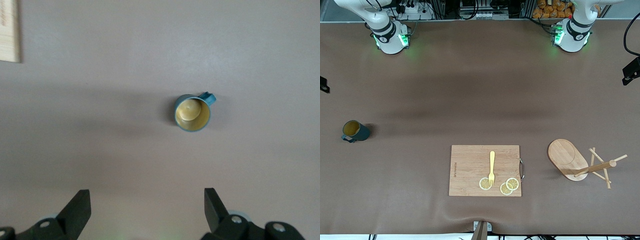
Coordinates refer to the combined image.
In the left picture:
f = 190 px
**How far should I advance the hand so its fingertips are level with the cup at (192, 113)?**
approx. 37.5cm

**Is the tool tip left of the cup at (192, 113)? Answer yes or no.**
yes

